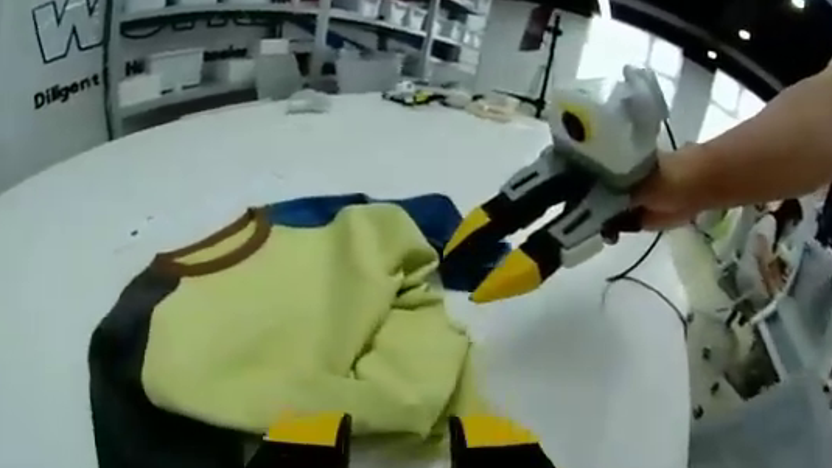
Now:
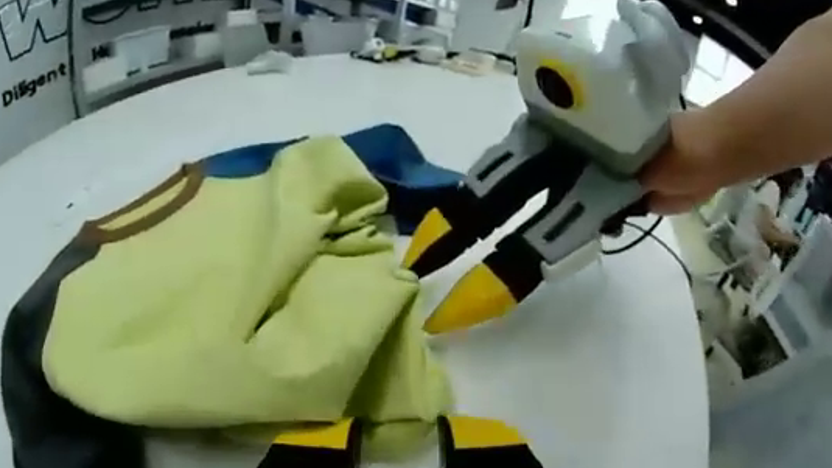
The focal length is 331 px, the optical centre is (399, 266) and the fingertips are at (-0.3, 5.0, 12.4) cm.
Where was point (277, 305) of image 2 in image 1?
[364, 352]
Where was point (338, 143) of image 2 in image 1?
[399, 212]
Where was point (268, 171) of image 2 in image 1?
[331, 225]
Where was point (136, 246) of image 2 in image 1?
[217, 283]
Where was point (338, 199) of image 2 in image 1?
[403, 263]
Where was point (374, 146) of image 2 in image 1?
[426, 214]
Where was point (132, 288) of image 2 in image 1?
[223, 322]
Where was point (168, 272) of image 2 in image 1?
[256, 311]
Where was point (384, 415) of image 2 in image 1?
[440, 428]
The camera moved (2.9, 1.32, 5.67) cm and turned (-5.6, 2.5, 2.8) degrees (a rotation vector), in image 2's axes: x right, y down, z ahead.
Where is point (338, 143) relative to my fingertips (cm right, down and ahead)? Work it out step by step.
Same point in image 1: (399, 212)
Lens distortion: too large to triangulate
Estimated depth ≈ 21.5 cm
Right of the camera ≈ -4.3 cm
Down from the camera ≈ -8.5 cm
Offset = (right, down, depth) - fingertips = (-4.3, -8.5, 21.5) - (-0.3, 5.0, 12.4) = (-4.0, -13.5, 9.1) cm
Between the fingers? no
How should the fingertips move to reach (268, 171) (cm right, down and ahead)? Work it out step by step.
Same point in image 1: (331, 225)
Lens distortion: too large to triangulate
Estimated depth ≈ 28.2 cm
Right of the camera ≈ -12.3 cm
Down from the camera ≈ -8.8 cm
Offset = (right, down, depth) - fingertips = (-12.3, -8.8, 28.2) - (-0.3, 5.0, 12.4) = (-12.0, -13.8, 15.8) cm
Between the fingers? no
